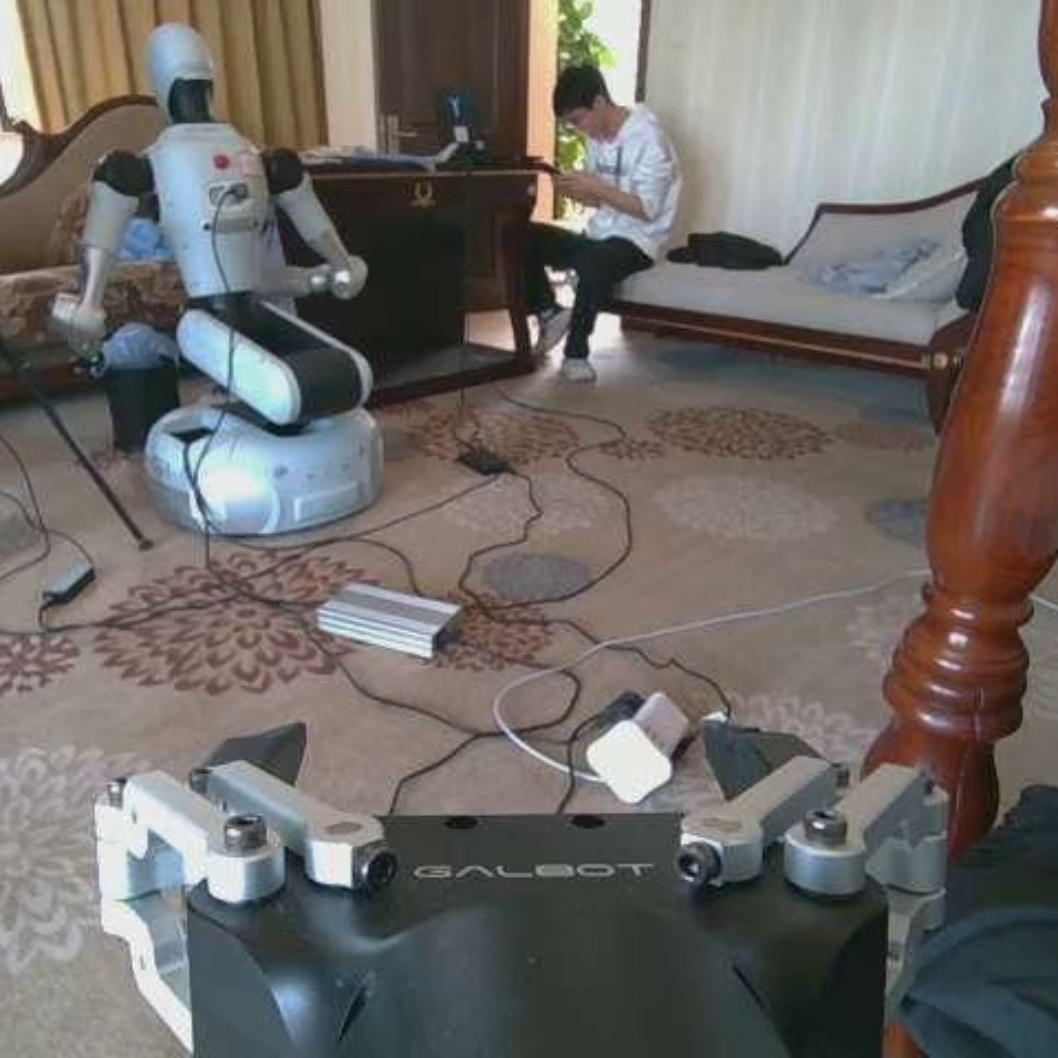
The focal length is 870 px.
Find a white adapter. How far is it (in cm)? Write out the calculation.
Position in the image: (635, 750)
Edges: (622, 721), (669, 779)
Span in pixels = sqrt((669 - 622)**2 + (779 - 721)**2) = 75 px
Real span ~ 10.2 cm
Depth = focal length * real span / span in pixels = 870 * 10.2 / 75 = 118.3 cm
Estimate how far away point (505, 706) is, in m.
1.468
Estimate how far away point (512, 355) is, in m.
3.541
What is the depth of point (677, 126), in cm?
398.7
